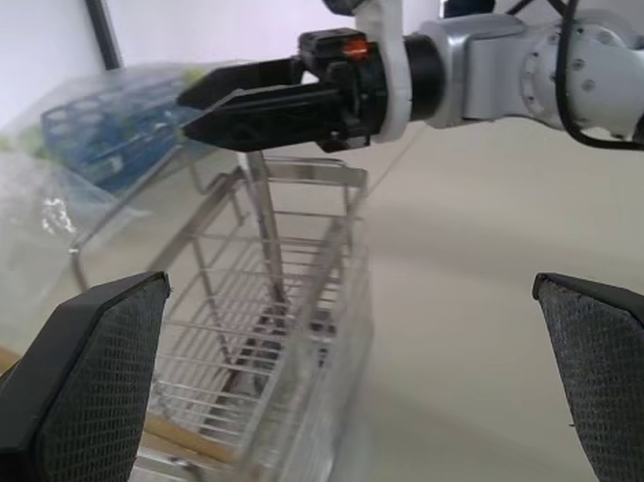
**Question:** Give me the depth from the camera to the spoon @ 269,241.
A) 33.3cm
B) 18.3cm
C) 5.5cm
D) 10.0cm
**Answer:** A

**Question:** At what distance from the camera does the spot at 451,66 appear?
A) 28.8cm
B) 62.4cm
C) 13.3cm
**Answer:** A

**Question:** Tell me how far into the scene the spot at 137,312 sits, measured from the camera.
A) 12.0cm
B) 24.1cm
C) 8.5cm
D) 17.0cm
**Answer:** C

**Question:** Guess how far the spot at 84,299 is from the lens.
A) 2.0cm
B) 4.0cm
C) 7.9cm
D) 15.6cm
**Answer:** C

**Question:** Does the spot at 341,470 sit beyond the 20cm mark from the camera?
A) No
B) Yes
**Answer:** B

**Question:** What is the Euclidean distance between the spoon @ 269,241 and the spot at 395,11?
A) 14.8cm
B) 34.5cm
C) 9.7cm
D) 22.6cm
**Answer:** A

